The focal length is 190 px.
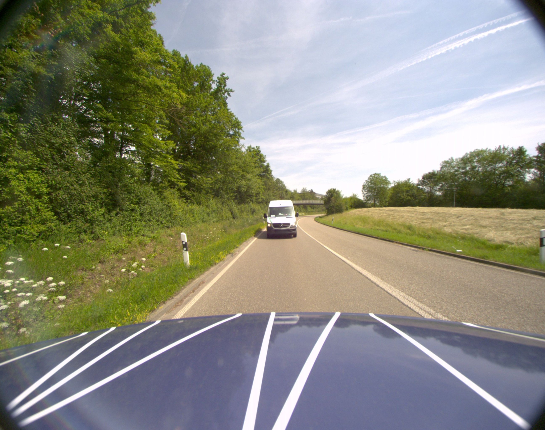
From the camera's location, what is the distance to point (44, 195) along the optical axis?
483cm

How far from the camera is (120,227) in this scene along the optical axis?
23.4 ft

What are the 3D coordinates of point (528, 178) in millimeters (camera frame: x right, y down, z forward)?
(38820, -5868, 29150)

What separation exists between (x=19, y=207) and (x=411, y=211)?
27.1 meters

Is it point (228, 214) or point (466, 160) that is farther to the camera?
point (466, 160)

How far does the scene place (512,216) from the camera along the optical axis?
1186 centimetres

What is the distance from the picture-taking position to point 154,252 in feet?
23.1

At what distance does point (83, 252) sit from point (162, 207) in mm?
5184

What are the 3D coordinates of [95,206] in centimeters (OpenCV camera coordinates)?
(-571, -35, 614)

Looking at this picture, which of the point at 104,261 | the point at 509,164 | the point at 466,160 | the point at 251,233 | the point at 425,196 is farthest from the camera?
the point at 425,196

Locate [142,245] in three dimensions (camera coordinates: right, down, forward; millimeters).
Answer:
(-4878, 1045, 7136)

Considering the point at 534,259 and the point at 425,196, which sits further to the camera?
the point at 425,196

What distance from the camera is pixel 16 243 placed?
13.9 ft

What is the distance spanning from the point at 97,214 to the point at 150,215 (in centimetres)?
261

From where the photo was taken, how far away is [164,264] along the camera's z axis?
21.9 feet

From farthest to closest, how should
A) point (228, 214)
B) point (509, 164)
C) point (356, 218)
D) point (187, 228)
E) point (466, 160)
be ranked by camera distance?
point (466, 160) > point (509, 164) > point (356, 218) > point (228, 214) > point (187, 228)

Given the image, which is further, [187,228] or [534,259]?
[187,228]

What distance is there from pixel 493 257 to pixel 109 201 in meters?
12.9

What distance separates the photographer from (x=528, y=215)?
11504 millimetres

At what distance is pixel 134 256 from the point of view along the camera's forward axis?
5997mm

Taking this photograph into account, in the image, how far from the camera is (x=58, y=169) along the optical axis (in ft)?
17.7

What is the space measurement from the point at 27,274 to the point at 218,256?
4246 millimetres

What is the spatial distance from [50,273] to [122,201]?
158 inches
